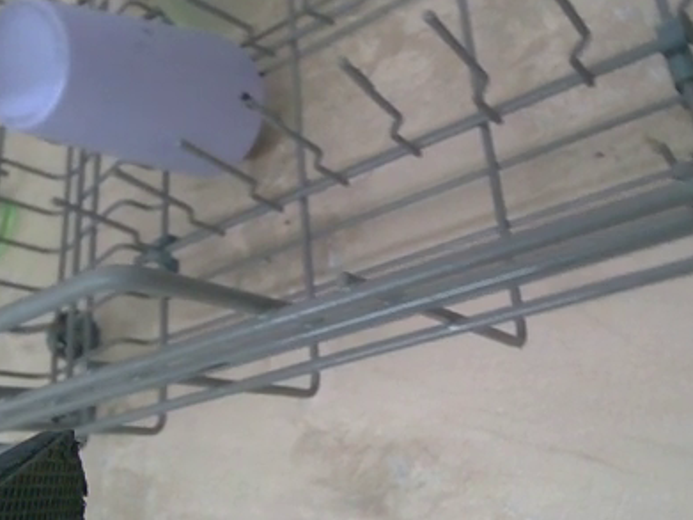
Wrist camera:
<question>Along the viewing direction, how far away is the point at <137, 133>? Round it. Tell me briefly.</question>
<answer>Estimated at 36 centimetres.</answer>
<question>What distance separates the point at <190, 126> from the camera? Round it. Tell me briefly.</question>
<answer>It's about 38 centimetres away.</answer>
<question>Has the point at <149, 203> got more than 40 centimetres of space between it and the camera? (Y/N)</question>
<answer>Y</answer>
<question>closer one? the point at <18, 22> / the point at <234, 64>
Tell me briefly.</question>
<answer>Should be the point at <18, 22>.</answer>
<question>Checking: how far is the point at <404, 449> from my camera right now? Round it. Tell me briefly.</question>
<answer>I'd estimate 34 centimetres.</answer>
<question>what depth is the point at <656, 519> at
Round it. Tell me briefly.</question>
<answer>Around 27 centimetres.</answer>
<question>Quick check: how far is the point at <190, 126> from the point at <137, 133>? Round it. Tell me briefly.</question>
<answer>Around 3 centimetres, point to point.</answer>
